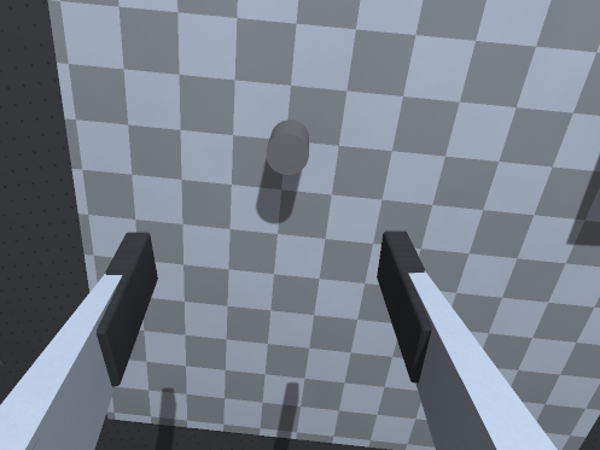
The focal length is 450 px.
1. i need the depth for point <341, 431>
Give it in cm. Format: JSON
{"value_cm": 32.0}
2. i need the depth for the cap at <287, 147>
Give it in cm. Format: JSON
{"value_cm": 20.1}
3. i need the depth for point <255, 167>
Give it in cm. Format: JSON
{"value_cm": 23.3}
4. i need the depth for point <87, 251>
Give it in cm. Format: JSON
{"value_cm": 25.8}
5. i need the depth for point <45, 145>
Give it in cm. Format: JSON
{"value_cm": 23.2}
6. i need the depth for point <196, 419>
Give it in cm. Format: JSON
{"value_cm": 32.0}
